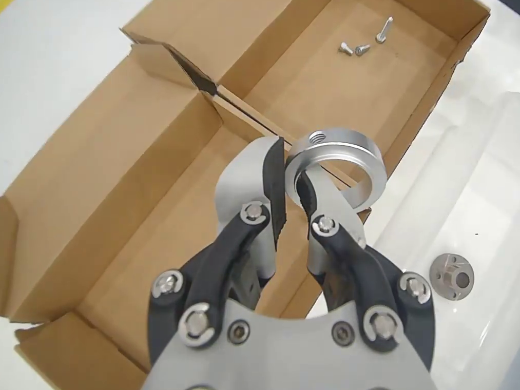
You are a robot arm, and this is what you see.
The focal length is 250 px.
Ignore everything else; how wide is the flange at 453,275 (millimeters)? Just the number.
Answer:
49
Out of the flange at 453,275 and the silver shaft collar at 336,154, which one is the farther away?
Answer:
flange
